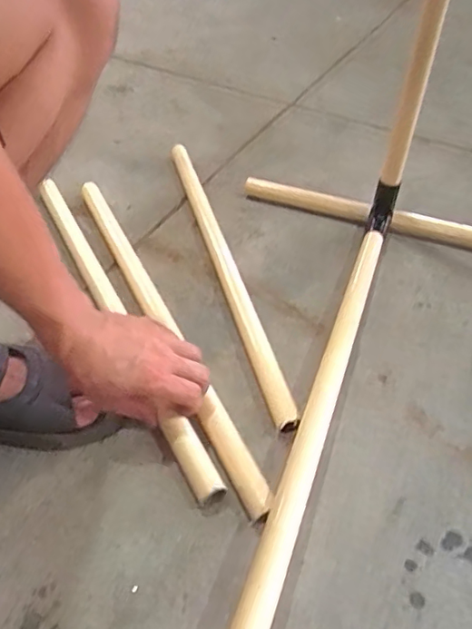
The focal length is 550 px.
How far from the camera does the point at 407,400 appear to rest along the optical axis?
627 mm

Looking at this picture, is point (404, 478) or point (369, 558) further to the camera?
point (404, 478)

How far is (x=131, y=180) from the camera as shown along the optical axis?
92.1 cm

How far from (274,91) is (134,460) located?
0.917 metres

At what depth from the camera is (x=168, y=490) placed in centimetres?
52.7

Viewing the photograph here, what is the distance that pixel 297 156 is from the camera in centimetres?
101.5

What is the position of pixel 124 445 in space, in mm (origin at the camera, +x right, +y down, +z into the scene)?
(-112, 130, 559)

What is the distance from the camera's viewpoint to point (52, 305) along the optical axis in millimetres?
438

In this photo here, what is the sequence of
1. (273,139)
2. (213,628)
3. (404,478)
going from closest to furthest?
(213,628)
(404,478)
(273,139)

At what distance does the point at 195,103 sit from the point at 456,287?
2.306 feet

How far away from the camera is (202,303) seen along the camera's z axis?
70.9cm

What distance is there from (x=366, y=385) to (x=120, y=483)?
29.3 cm

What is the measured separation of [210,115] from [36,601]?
936 millimetres

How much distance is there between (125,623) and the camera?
452mm

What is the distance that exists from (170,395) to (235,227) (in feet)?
1.237

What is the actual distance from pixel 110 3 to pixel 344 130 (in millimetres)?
735

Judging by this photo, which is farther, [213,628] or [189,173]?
[189,173]

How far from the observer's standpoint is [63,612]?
0.455 metres

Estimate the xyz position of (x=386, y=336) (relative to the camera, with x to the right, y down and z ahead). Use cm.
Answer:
(18.7, 2.5, 69.1)

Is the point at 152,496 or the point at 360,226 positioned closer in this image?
the point at 152,496

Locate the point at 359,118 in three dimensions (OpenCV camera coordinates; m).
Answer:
(0.257, -0.408, 1.120)

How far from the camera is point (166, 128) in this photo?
106.3cm

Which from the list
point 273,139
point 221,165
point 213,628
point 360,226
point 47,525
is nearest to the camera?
point 213,628
